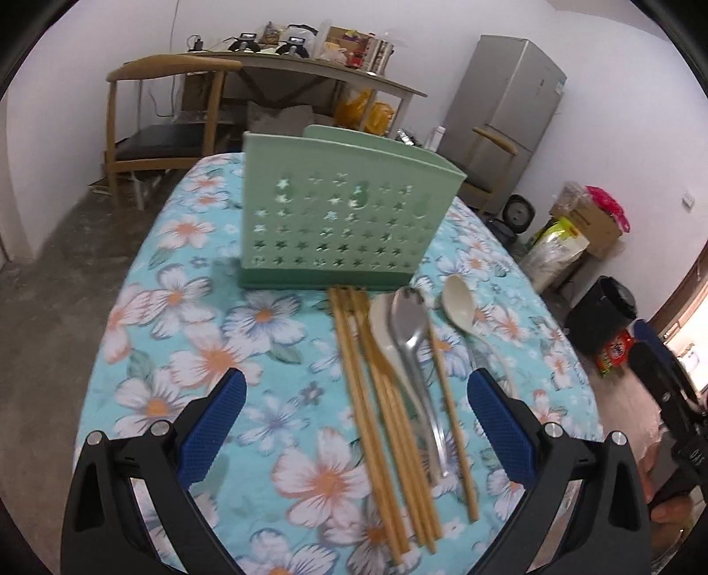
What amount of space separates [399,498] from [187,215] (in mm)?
338

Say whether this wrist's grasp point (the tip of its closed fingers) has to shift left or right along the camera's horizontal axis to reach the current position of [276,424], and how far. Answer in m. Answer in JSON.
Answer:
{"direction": "left", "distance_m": 0.050}

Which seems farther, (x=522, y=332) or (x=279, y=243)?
(x=522, y=332)

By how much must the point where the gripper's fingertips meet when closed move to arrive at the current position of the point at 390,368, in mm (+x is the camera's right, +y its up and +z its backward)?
(30, -22, -83)

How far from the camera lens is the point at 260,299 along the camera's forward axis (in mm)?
226

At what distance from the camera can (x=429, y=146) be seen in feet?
6.734

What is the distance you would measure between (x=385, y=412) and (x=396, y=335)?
0.247 ft

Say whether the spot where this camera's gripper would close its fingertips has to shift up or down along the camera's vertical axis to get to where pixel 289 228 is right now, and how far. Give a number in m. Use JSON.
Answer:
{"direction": "up", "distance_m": 0.091}

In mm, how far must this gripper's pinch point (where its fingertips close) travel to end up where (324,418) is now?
67

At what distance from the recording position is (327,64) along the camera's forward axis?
685 millimetres

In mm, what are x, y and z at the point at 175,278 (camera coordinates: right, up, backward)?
(-156, 17, -201)

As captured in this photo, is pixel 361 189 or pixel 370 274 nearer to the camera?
pixel 361 189

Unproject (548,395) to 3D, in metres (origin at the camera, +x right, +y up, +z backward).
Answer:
(0.224, -0.112, -0.240)

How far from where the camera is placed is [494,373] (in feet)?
0.799

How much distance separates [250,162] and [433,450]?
245 mm

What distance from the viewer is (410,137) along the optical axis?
188.2 centimetres

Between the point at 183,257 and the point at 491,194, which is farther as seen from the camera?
the point at 491,194

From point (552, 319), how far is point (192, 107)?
1.900m

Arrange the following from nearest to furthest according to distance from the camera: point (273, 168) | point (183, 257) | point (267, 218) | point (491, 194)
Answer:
point (273, 168) → point (267, 218) → point (183, 257) → point (491, 194)

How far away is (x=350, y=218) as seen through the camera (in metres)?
0.219

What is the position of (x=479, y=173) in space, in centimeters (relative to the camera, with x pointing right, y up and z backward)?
(99.7, 98.6, -183.1)

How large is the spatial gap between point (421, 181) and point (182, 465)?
0.760 feet

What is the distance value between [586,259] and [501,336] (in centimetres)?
183.7

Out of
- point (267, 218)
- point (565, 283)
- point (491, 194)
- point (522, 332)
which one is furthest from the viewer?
point (565, 283)

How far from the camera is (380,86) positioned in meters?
0.781

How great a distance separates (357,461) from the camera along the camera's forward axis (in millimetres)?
157

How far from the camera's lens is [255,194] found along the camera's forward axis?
0.180 meters
